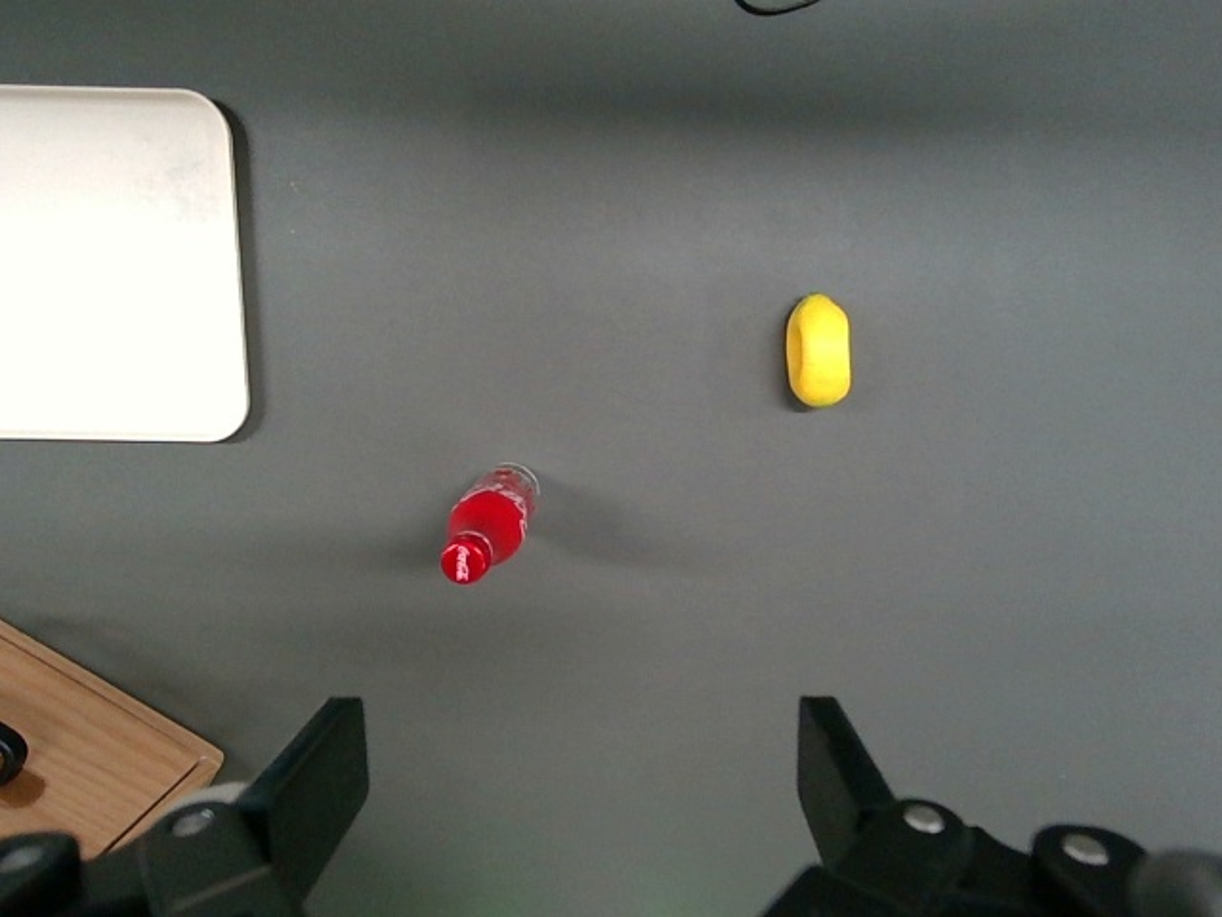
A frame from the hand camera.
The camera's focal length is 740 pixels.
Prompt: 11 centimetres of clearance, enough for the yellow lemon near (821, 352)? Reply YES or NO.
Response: YES

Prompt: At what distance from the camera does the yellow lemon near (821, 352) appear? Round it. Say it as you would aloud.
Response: fifty-five centimetres

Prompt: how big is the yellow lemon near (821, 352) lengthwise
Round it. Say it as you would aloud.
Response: nine centimetres

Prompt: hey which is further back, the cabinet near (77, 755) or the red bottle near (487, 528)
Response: the cabinet

